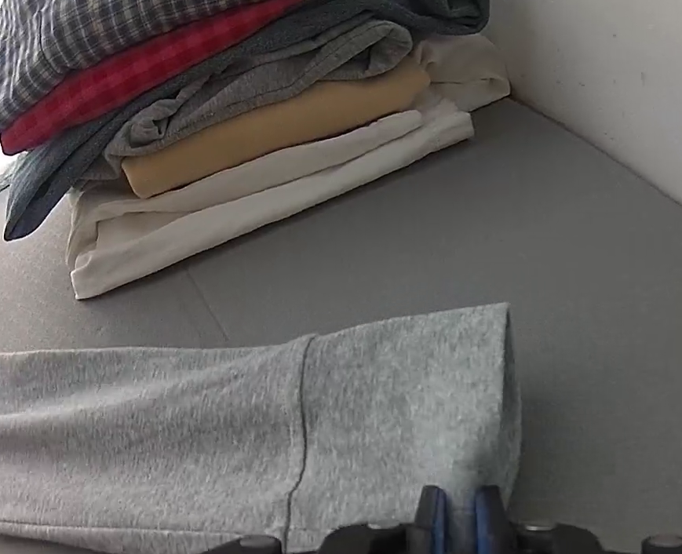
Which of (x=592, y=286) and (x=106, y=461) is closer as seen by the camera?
(x=106, y=461)

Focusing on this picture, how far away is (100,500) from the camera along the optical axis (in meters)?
0.196

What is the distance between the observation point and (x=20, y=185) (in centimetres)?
32.1

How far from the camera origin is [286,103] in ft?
1.120

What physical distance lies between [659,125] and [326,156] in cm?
19.2

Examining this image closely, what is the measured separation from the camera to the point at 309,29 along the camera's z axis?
0.322 meters

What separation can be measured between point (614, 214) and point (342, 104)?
0.174 metres

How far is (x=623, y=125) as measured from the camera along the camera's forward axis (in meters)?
0.292

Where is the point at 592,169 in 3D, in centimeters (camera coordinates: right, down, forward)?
(14.0, -6.5, 30.9)

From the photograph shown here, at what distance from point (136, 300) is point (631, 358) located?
0.266m

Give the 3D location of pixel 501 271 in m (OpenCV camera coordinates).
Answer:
(0.073, -0.003, 0.262)

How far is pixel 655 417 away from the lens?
0.181 meters

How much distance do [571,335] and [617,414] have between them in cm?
4.3

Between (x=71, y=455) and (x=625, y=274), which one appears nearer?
(x=71, y=455)

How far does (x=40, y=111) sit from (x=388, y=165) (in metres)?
0.213

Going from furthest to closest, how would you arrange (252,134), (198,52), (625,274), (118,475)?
1. (252,134)
2. (198,52)
3. (625,274)
4. (118,475)

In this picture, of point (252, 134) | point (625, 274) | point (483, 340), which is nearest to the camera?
point (483, 340)

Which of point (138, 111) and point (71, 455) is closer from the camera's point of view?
point (71, 455)

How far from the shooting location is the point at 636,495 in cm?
16.2

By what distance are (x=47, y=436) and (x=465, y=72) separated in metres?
0.339

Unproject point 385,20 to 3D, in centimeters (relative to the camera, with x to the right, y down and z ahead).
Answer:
(2.1, -15.8, 33.6)

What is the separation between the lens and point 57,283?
15.09 inches

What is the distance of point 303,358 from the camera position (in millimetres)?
200
